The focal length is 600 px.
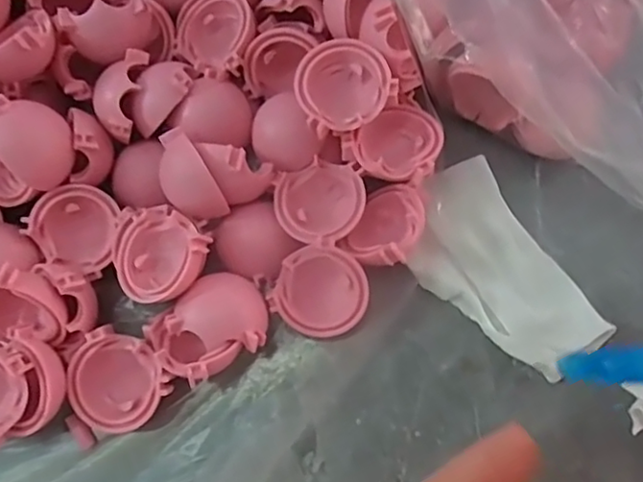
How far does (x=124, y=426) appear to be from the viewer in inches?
7.38

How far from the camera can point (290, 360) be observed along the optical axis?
20.0cm

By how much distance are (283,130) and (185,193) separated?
40 millimetres

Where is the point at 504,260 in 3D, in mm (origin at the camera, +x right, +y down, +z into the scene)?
(61, 7, 201)

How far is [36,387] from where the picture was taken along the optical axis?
18.2cm

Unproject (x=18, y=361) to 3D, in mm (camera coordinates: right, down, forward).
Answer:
(-88, 35, 177)

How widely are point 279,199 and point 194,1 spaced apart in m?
0.079

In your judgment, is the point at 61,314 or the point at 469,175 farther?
the point at 469,175

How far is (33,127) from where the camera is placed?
0.192 m

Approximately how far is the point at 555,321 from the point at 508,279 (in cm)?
1.9

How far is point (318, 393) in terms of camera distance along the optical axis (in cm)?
19.7

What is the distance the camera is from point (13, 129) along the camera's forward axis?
0.188 m

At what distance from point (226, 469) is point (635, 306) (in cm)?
14.2

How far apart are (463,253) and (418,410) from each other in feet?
0.175

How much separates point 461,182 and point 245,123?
0.078 meters

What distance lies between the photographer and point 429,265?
20.1 centimetres

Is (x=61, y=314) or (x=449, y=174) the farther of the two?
(x=449, y=174)

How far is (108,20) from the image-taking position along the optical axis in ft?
0.660

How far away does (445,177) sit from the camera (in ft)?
0.686

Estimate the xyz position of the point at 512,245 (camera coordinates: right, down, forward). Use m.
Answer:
(0.064, 0.001, 0.201)
